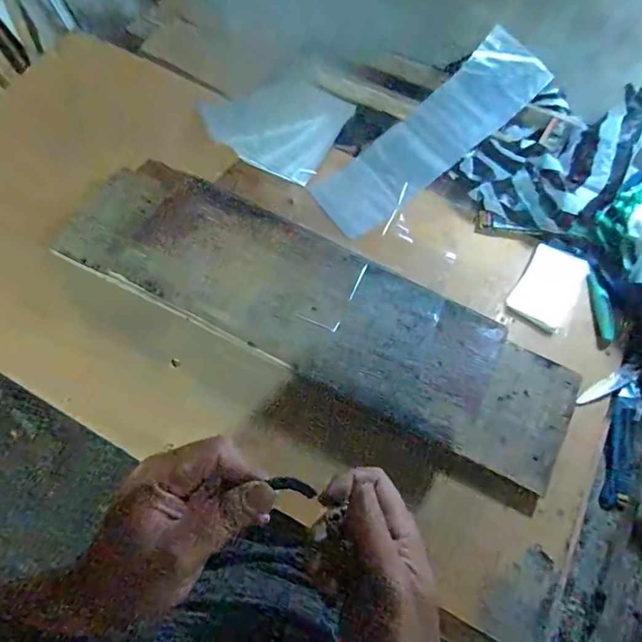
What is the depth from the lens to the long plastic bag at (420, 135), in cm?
67.8
